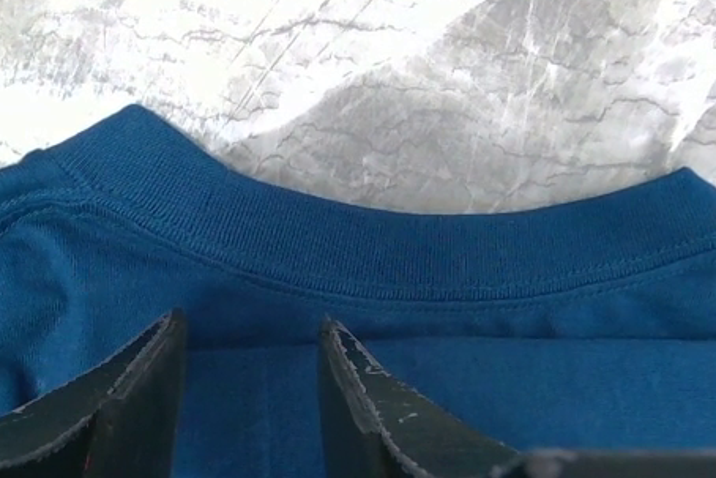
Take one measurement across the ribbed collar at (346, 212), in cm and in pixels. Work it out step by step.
Physical span ≈ 15.8 cm
Endpoints: (80, 182), (698, 253)
Apparent span = sqrt((698 - 80)^2 + (253 - 182)^2) = 622 px
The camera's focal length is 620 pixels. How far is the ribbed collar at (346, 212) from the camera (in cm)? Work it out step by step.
Depth = focal length * physical span / apparent span = 620 * 15.8 / 622 = 15.7 cm
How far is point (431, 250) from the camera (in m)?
0.161
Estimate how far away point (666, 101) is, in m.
0.163
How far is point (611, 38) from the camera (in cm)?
16.0
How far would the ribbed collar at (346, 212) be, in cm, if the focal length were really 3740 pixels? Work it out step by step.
Depth = focal length * physical span / apparent span = 3740 * 15.8 / 622 = 95.0 cm
